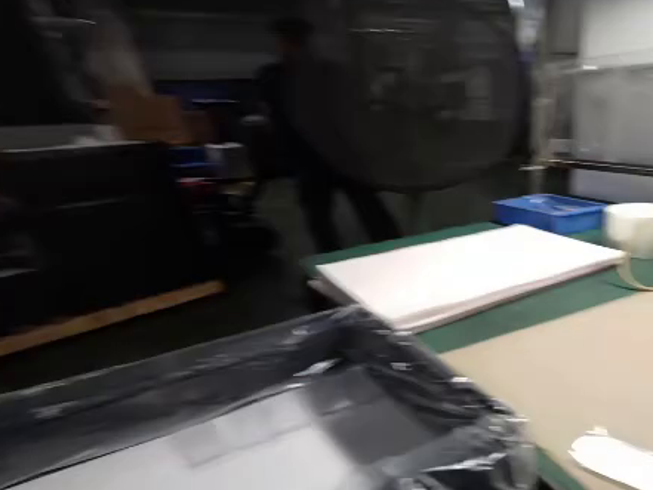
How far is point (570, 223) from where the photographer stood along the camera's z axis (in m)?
0.985

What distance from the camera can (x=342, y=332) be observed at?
631mm

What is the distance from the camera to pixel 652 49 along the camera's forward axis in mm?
818

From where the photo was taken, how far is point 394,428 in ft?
1.823

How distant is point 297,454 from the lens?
21.53 inches

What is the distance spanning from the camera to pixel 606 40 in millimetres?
918

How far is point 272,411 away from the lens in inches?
24.94

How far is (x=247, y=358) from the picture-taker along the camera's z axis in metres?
0.616

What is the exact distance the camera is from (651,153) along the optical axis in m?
0.846
